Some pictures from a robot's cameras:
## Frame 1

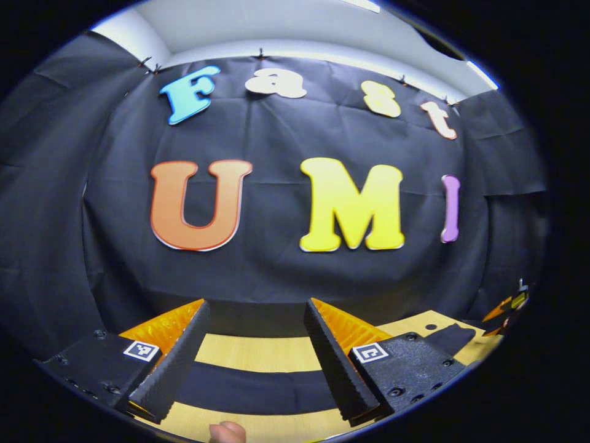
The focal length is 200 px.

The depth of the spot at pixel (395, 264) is 45.2 cm.
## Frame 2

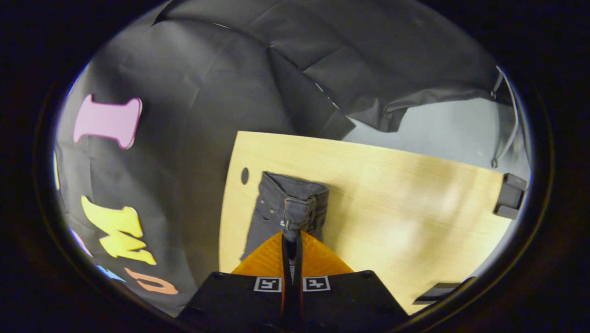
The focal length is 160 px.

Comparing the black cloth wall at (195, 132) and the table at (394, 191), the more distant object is the black cloth wall.
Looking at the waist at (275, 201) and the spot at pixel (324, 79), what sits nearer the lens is the waist at (275, 201).
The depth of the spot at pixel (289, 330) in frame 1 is 42.9 cm.
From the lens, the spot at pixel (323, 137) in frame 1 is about 42.2 cm away.
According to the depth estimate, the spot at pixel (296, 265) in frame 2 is 8.6 cm from the camera.
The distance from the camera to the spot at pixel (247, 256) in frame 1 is 39.2 cm.
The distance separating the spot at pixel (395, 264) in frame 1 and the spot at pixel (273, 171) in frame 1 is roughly 39.6 cm.
